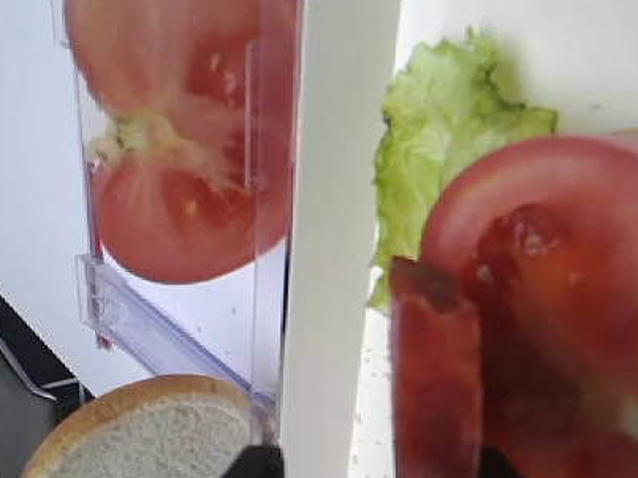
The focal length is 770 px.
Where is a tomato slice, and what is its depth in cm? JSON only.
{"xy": [165, 13], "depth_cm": 19.1}
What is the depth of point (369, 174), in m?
0.210
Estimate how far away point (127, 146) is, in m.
0.203
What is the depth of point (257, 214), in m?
0.213
